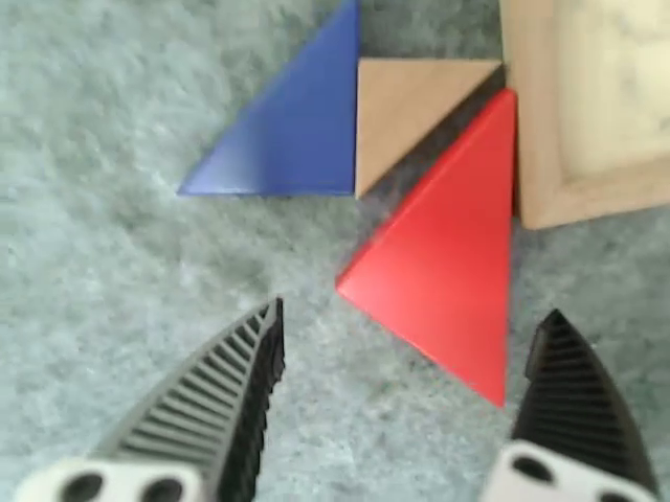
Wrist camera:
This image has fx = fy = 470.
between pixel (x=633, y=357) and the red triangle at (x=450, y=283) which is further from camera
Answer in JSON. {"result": "pixel (x=633, y=357)"}
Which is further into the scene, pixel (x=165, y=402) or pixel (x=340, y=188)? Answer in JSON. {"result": "pixel (x=340, y=188)"}
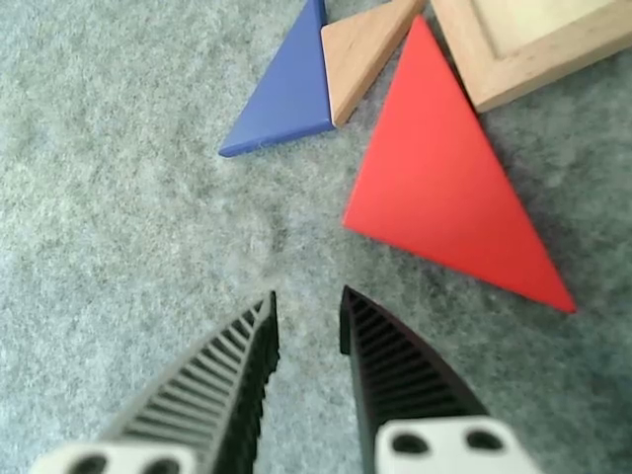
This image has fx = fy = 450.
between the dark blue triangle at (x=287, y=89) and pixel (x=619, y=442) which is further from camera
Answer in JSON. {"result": "dark blue triangle at (x=287, y=89)"}
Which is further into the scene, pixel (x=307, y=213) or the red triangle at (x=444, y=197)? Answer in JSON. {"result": "pixel (x=307, y=213)"}
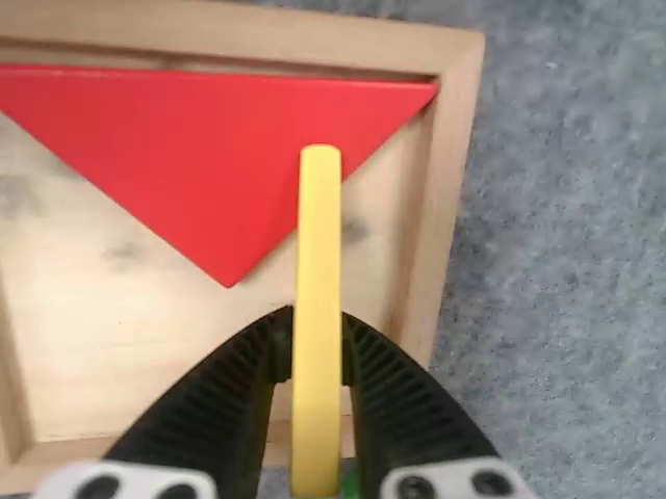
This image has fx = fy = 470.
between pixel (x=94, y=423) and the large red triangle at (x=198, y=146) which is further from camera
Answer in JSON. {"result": "pixel (x=94, y=423)"}
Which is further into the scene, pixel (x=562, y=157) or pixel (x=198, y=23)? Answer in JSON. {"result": "pixel (x=562, y=157)"}
